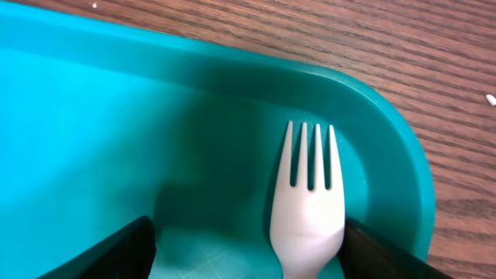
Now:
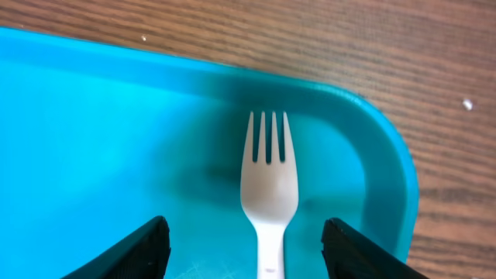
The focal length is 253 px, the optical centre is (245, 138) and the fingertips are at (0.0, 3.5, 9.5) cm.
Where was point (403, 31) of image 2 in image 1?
[419, 6]
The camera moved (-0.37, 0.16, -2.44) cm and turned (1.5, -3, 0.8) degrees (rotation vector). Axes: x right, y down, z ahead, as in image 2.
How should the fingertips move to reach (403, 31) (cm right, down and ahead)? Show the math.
Same point in image 1: (419, 6)
Lens distortion: small
With the camera's turn undone = (419, 6) rotated by (-1.5, 3, -0.8) degrees = (435, 7)
Parallax in x = 435 - 403 = 32 px
Pixels from centre = 435 - 245 = 190 px
Depth = (focal length × move right - pixels from centre × move ahead) / parallax = (253 × (-0.37) - 190 × (-2.44)) / 32 = (-93.61 - (-463.6)) / 32 = 369.99 / 32 = 11.6 cm
Right of the camera = (x - centre x) × depth / focal length = (403 - 245) × 11.6 / 253 = 7.2 cm
Down from the camera = (y - centre y) × depth / focal length = (31 - 138) × 11.6 / 253 = -4.9 cm
From the fingertips = (right, down, depth) - fingertips = (7.2, -4.9, 11.6) - (0.0, 3.5, 9.5) = (7.2, -8.4, 2.1) cm
Is that point where the fingertips would close? no
